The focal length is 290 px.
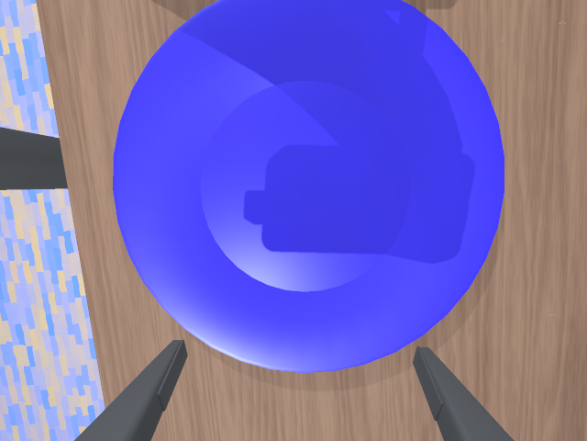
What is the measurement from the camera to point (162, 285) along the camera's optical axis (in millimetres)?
206

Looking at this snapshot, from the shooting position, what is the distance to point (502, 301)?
21.7 centimetres

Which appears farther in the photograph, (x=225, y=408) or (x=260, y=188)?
(x=225, y=408)

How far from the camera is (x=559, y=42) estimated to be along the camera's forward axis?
193 millimetres

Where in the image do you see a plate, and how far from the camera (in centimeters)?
[308, 179], 20.6 centimeters

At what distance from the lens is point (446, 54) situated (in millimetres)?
180

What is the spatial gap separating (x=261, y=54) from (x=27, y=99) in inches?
39.93

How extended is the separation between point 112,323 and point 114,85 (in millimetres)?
180

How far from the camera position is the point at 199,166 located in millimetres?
207

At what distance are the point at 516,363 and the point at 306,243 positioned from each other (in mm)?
186

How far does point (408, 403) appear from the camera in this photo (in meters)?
0.229

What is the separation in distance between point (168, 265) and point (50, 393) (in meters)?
1.158

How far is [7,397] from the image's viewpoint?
95.9cm

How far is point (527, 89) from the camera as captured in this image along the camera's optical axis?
0.198 m

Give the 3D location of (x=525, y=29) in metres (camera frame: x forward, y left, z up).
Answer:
(0.193, -0.154, 0.127)

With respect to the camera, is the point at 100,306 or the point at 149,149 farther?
the point at 100,306

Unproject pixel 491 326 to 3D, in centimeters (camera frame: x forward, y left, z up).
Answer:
(21.9, -15.0, -8.0)

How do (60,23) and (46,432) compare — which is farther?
(46,432)
